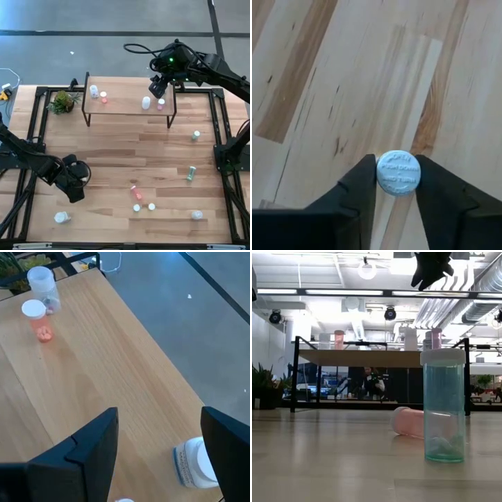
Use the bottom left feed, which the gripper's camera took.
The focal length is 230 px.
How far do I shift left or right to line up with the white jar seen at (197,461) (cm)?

4.0 cm to the right

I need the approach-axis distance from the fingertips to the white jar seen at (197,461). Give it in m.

About 0.071 m

